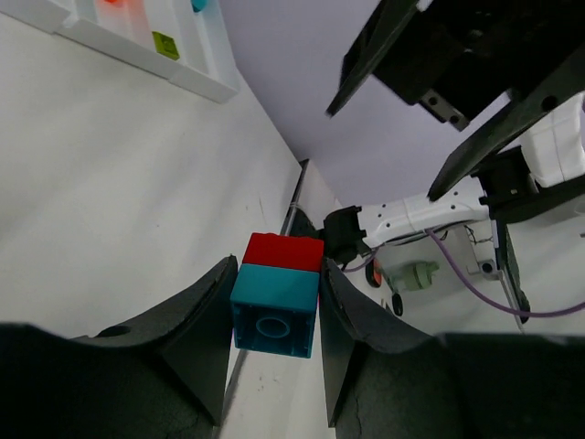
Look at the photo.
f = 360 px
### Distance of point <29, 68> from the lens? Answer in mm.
355 millimetres.

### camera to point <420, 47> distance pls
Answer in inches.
Depth: 9.0 inches.

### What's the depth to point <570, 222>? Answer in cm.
It's 93.1 centimetres away.

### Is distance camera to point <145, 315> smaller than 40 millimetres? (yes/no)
No.

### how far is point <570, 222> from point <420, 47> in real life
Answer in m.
Straight line: 0.966 metres.

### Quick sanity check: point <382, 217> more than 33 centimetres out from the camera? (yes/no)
Yes.

